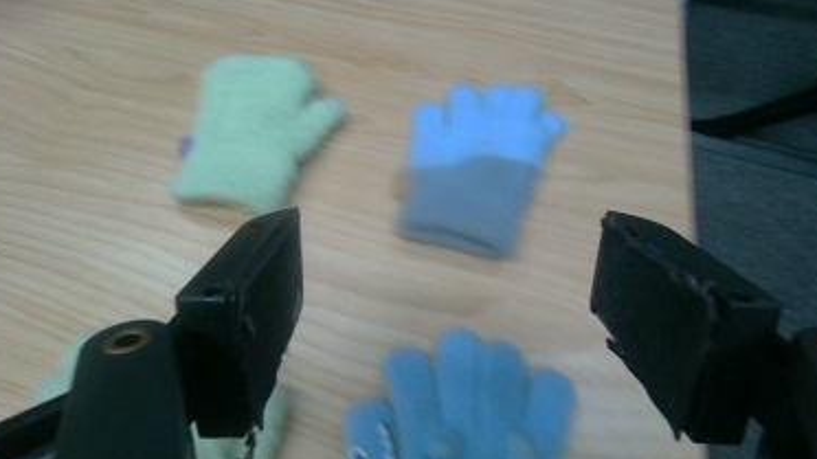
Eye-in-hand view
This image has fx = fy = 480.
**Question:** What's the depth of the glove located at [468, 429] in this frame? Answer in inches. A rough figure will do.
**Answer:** roughly 7in

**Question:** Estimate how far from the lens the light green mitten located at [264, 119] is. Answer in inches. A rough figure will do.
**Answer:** roughly 10in

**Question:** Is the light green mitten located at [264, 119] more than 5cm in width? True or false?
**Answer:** true

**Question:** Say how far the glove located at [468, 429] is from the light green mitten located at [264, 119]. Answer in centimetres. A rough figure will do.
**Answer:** roughly 19cm

